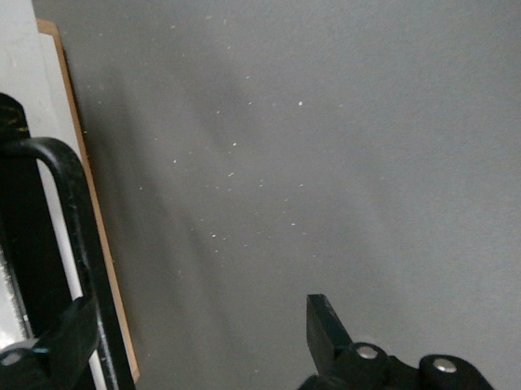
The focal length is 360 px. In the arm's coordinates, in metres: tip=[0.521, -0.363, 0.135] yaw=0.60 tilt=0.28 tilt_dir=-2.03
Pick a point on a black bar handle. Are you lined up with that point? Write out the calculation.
Black bar handle: pixel (66, 206)
Where the gripper would land: (255, 220)
Error right in the picture ≈ -0.057 m
Error up in the picture ≈ 0.053 m
Picture right, in the arm's axes = (cos(yaw), sin(yaw)) = (cos(0.60), sin(0.60)) = (0.825, 0.565)
Picture up, in the arm's axes = (-sin(yaw), cos(yaw)) = (-0.565, 0.825)
Move = error right * picture right + error up * picture up = -0.057 * (0.825, 0.565) + 0.053 * (-0.565, 0.825) = (-0.077, 0.012) m
Goal = tip + move = (0.521, -0.363) + (-0.077, 0.012) = (0.444, -0.351) m
Distance to move = sqrt((-0.077)^2 + 0.012^2) = 0.078 m
Lined up (within 0.02 m)? 0.078 >= 0.02, so no
